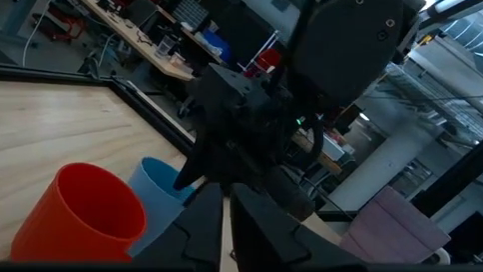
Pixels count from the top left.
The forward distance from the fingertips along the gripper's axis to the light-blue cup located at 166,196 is 18.8 centimetres.
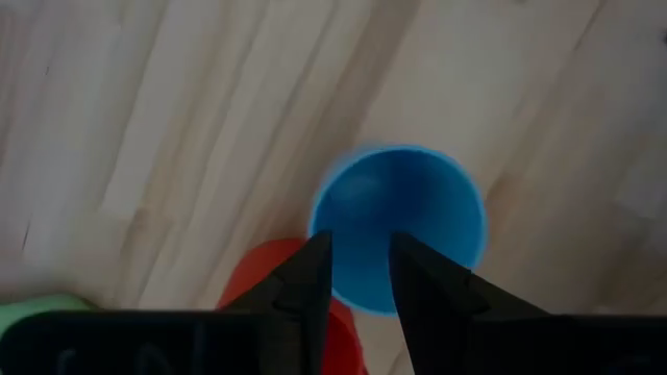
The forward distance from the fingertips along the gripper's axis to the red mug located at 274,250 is 9.9 centimetres.
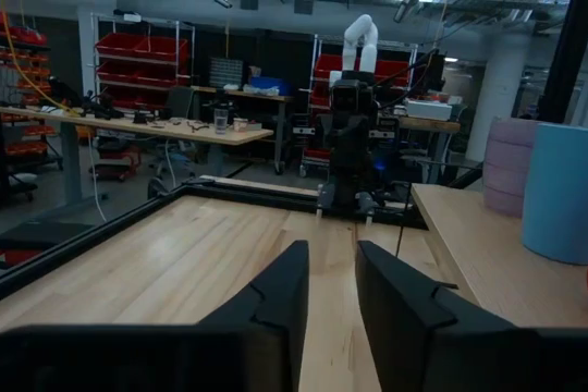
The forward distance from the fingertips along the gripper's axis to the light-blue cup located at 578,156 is 14.9 centimetres.
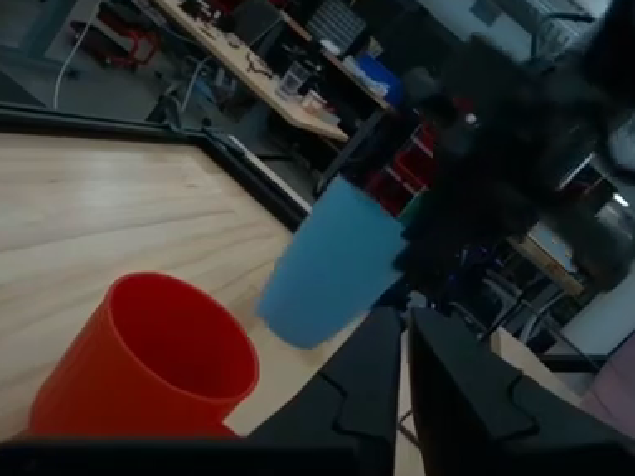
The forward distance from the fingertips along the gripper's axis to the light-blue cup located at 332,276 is 21.3 centimetres.
